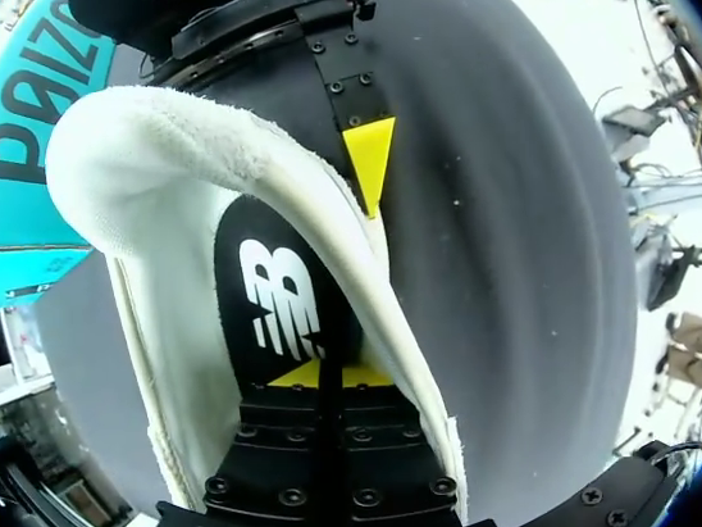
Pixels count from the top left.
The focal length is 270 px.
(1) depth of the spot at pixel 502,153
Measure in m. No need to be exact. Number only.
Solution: 0.12
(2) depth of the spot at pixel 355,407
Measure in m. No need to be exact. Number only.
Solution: 0.08
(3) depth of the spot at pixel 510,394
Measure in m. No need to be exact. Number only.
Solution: 0.13
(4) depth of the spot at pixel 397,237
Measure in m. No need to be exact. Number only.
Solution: 0.13
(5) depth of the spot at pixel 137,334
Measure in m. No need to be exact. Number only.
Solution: 0.09
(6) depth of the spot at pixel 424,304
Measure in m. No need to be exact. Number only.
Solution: 0.13
